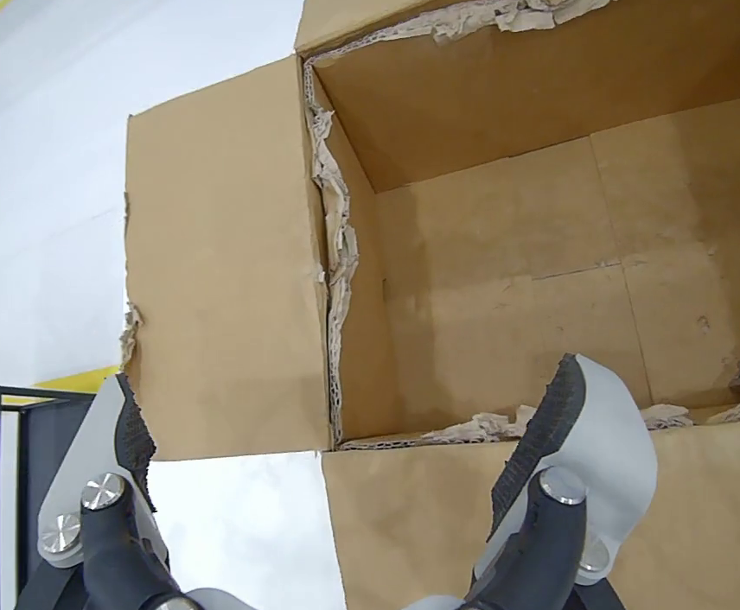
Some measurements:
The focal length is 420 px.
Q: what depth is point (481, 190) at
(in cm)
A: I'd say 37.7cm.
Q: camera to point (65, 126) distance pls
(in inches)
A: Looks like 65.3in.
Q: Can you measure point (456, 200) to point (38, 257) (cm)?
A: Estimated: 177.5cm.
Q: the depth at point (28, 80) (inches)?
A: Point (28, 80) sits about 72.7in away.
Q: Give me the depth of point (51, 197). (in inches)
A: That's 61.8in.
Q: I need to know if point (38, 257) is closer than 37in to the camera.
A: No
